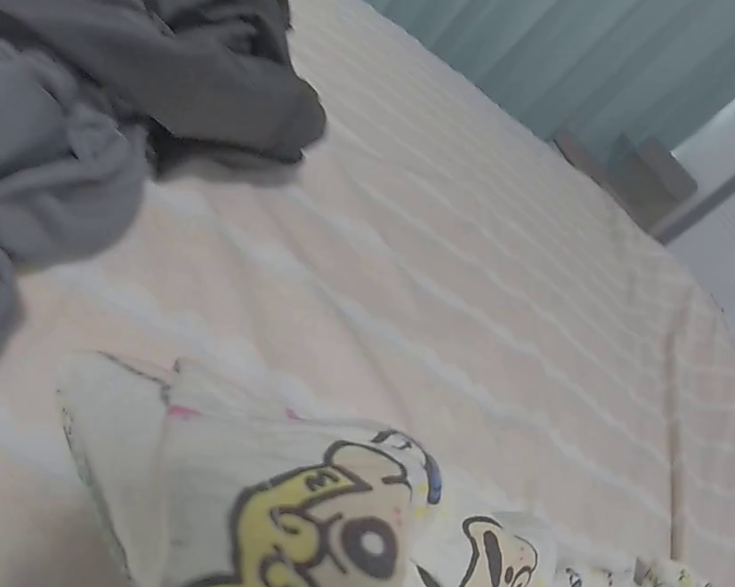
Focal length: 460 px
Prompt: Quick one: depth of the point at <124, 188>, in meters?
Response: 0.189 m.

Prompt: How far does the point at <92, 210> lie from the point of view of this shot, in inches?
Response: Its depth is about 6.8 in.

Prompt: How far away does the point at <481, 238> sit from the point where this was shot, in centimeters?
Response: Around 48.6 cm.

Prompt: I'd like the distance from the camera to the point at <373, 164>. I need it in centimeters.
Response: Its depth is about 43.4 cm.

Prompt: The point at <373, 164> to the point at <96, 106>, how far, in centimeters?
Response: Roughly 28.4 cm in a straight line.

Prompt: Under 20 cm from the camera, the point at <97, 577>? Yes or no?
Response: yes

